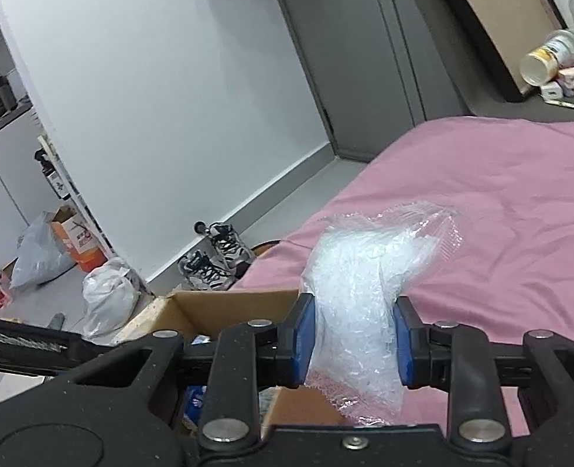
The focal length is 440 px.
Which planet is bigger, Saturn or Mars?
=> Saturn
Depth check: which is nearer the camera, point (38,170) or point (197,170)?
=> Comparing point (38,170) with point (197,170), the nearer to the camera is point (197,170).
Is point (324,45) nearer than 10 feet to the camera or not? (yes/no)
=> Yes
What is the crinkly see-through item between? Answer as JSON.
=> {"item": "crinkly see-through item", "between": "the gripper's blue fingertips"}
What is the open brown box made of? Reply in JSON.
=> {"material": "cardboard"}
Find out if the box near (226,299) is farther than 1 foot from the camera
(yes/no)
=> Yes
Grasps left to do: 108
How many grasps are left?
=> 108 grasps
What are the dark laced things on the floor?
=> a pair of shoes
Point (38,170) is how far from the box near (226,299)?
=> The box near (226,299) and point (38,170) are 7.4 feet apart.
